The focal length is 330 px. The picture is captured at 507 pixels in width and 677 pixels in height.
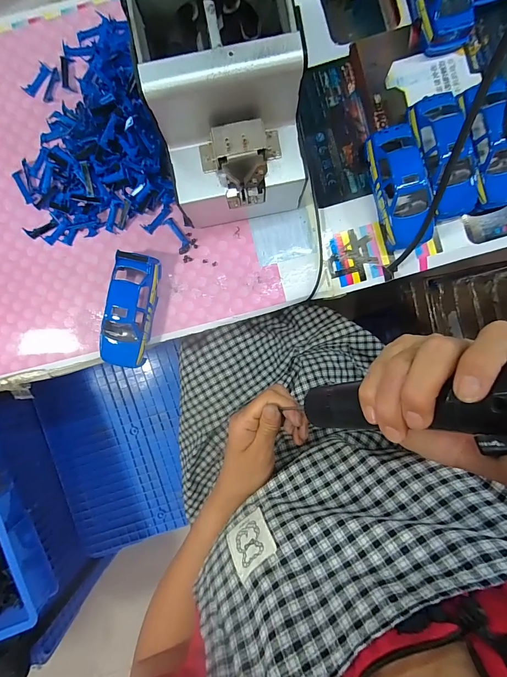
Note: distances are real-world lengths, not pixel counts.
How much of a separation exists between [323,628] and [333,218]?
0.370 meters

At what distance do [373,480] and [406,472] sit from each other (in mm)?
27

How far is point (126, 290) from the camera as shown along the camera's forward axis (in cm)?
35.8

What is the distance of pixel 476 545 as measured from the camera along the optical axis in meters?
0.207

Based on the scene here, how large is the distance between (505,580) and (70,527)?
3.216ft

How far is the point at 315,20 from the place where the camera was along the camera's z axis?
1.215 feet

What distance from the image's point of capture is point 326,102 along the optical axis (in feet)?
1.239

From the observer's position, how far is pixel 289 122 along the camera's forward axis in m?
0.299

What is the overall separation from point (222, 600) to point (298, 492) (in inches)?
3.91

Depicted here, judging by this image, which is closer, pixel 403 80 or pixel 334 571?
pixel 334 571

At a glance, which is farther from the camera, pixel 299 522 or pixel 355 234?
pixel 355 234

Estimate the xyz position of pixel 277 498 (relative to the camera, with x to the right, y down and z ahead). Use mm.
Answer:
(22, 144, 293)

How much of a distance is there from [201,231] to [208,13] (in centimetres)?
18.6

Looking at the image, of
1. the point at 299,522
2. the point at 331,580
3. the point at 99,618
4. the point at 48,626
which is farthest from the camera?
the point at 99,618

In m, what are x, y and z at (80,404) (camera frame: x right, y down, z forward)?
(-0.457, 0.174, 0.864)

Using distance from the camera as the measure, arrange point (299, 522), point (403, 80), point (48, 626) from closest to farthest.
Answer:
point (299, 522) < point (403, 80) < point (48, 626)

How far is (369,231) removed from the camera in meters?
0.382

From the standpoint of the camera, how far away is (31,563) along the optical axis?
64.3 cm

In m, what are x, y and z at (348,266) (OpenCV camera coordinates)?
(0.112, -0.084, 0.384)

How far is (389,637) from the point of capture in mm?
178

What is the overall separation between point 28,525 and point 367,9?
3.311 feet

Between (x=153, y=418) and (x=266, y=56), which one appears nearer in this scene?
(x=266, y=56)

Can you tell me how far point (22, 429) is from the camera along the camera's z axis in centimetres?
81.8
